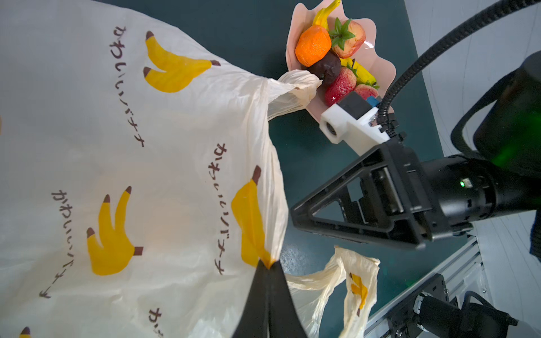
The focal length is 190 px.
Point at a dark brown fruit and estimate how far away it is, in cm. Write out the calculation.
Position in the image: (326, 68)
Edges: (319, 60), (337, 77)
Size in pixels = √((337 - 319)² + (77 - 60)²) = 25 px
Real size ≈ 4.2 cm
Distance = focal length × real size / size in pixels = 190 × 4.2 / 25 = 31.9 cm
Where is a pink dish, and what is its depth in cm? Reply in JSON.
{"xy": [383, 69], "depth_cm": 39.9}
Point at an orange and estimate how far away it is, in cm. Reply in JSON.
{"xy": [313, 45], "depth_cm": 31.4}
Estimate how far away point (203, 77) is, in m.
0.122
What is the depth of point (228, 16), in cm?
33.2
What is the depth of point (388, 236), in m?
0.138
